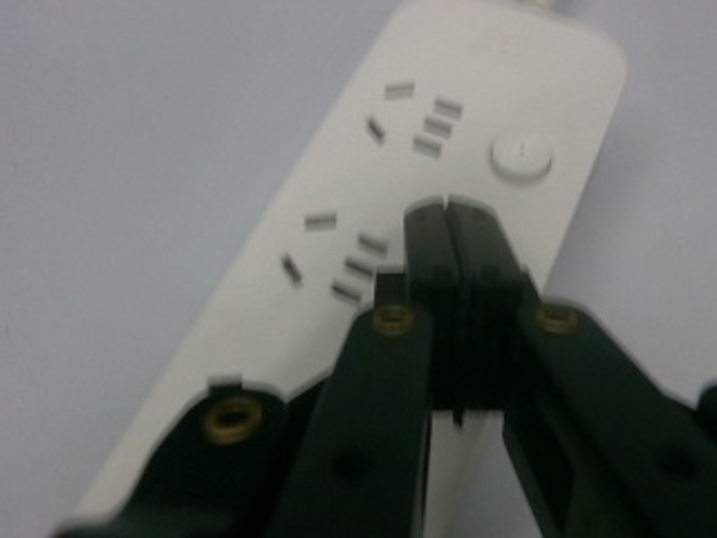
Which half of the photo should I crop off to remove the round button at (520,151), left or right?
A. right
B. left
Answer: A
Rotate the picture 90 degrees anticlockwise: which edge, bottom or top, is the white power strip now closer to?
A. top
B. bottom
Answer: A
